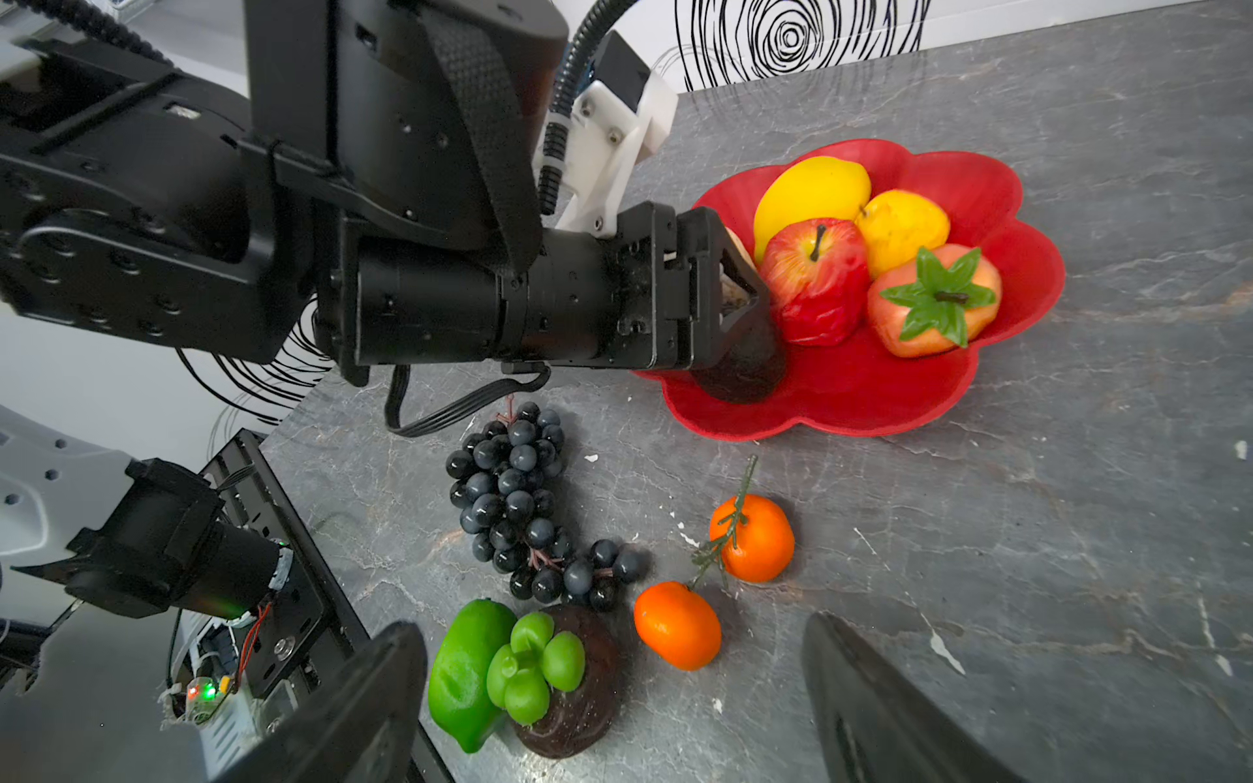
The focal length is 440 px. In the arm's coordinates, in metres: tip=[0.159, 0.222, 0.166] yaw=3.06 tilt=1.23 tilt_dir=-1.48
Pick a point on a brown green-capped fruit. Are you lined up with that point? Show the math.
Brown green-capped fruit: pixel (563, 677)
Spot straight below the gripper: (756, 722)
Gap right in the picture ≈ -0.071 m
Gap up in the picture ≈ 0.014 m
Picture right, in the arm's axes = (cos(yaw), sin(yaw)) = (cos(3.06), sin(3.06)) = (-0.997, 0.082)
Picture up, in the arm's axes = (-sin(yaw), cos(yaw)) = (-0.082, -0.997)
Move = gap right * picture right + gap up * picture up = -0.071 * (-0.997, 0.082) + 0.014 * (-0.082, -0.997) = (0.070, -0.020) m
Target = tip + move = (0.159, 0.222) + (0.070, -0.020) = (0.229, 0.202) m
Distance to move = sqrt(0.070^2 + (-0.020)^2) = 0.073 m
Lined up (within 0.02 m)? 0.073 >= 0.02, so no
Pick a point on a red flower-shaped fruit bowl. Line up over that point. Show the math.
Red flower-shaped fruit bowl: pixel (983, 177)
Spot straight below the gripper: (756, 722)
Gap right in the picture ≈ 0.201 m
Gap up in the picture ≈ 0.240 m
Picture right, in the arm's axes = (cos(yaw), sin(yaw)) = (cos(3.06), sin(3.06)) = (-0.997, 0.082)
Picture up, in the arm's axes = (-sin(yaw), cos(yaw)) = (-0.082, -0.997)
Move = gap right * picture right + gap up * picture up = 0.201 * (-0.997, 0.082) + 0.240 * (-0.082, -0.997) = (-0.220, -0.223) m
Target = tip + move = (0.159, 0.222) + (-0.220, -0.223) = (-0.061, -0.001) m
Distance to move = sqrt((-0.220)^2 + (-0.223)^2) = 0.313 m
Already lined up (within 0.02 m)? 0.313 >= 0.02, so no
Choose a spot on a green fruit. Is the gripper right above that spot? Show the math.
Green fruit: pixel (464, 671)
Spot straight below the gripper: (756, 722)
Gap right in the picture ≈ -0.136 m
Gap up in the picture ≈ 0.024 m
Picture right, in the arm's axes = (cos(yaw), sin(yaw)) = (cos(3.06), sin(3.06)) = (-0.997, 0.082)
Picture up, in the arm's axes = (-sin(yaw), cos(yaw)) = (-0.082, -0.997)
Move = gap right * picture right + gap up * picture up = -0.136 * (-0.997, 0.082) + 0.024 * (-0.082, -0.997) = (0.134, -0.035) m
Target = tip + move = (0.159, 0.222) + (0.134, -0.035) = (0.293, 0.187) m
Distance to move = sqrt(0.134^2 + (-0.035)^2) = 0.138 m
Lined up (within 0.02 m)? 0.138 >= 0.02, so no
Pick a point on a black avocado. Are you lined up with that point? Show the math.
Black avocado: pixel (746, 372)
Spot straight below the gripper: (756, 722)
Gap right in the picture ≈ 0.038 m, after correcting for the viewing angle (in raw pixels, the point is left of the landing spot)
Gap up in the picture ≈ 0.160 m
Picture right, in the arm's axes = (cos(yaw), sin(yaw)) = (cos(3.06), sin(3.06)) = (-0.997, 0.082)
Picture up, in the arm's axes = (-sin(yaw), cos(yaw)) = (-0.082, -0.997)
Move = gap right * picture right + gap up * picture up = 0.038 * (-0.997, 0.082) + 0.160 * (-0.082, -0.997) = (-0.051, -0.156) m
Target = tip + move = (0.159, 0.222) + (-0.051, -0.156) = (0.108, 0.066) m
Distance to move = sqrt((-0.051)^2 + (-0.156)^2) = 0.164 m
Lined up (within 0.02 m)? 0.164 >= 0.02, so no
